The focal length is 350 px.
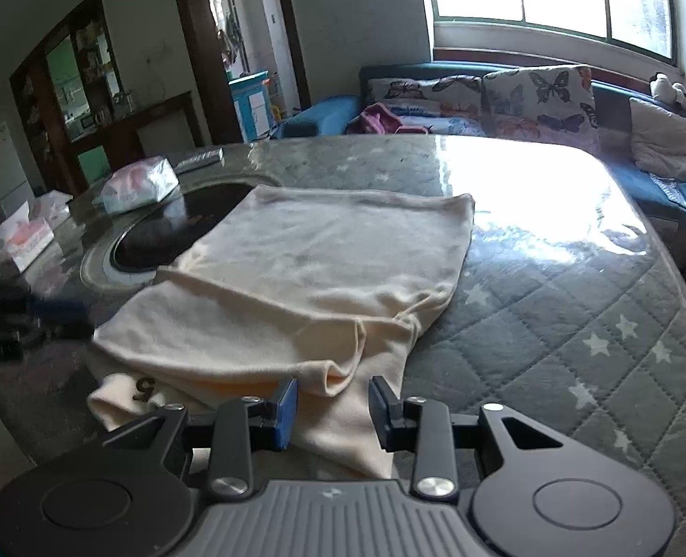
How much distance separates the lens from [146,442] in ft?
0.236

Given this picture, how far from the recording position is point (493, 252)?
29.7 cm

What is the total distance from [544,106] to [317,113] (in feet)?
3.678

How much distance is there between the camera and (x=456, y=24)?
1.875 m

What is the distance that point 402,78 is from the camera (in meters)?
1.674

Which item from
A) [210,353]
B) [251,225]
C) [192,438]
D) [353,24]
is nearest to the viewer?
[192,438]

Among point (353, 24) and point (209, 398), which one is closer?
point (209, 398)

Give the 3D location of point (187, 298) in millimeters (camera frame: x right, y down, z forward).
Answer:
(-129, 15, 271)

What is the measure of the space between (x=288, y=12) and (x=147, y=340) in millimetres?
2158

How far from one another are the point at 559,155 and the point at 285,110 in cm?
418.7

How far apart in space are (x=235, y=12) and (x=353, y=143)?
380.5cm

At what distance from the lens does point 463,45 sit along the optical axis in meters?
1.953

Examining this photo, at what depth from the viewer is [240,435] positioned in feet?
0.255

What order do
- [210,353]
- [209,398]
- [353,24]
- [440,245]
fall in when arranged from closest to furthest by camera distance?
[209,398] → [210,353] → [440,245] → [353,24]

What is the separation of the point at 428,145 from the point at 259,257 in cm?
37.7

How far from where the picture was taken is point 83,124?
10.581ft

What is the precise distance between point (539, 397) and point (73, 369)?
373mm

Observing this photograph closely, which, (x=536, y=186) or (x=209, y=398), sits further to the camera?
(x=536, y=186)

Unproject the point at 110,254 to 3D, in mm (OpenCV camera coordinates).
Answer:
(-324, -38, 412)

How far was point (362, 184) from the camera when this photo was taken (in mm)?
445

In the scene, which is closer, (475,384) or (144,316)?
(475,384)

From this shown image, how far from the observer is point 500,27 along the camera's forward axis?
5.835 feet

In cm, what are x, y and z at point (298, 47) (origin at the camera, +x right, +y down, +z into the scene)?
(-25.5, -140.2, 177.5)
